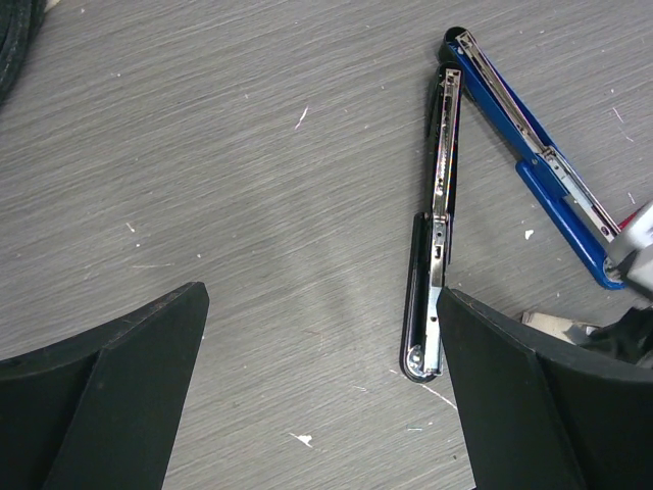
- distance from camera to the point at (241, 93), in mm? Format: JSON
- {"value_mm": 377}
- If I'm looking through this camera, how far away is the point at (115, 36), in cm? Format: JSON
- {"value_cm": 37.6}
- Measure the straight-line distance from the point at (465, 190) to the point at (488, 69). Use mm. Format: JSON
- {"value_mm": 110}
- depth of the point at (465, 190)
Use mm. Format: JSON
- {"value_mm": 379}
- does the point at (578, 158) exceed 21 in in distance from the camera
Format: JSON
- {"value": false}
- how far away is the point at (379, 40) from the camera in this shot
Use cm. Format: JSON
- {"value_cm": 38.8}
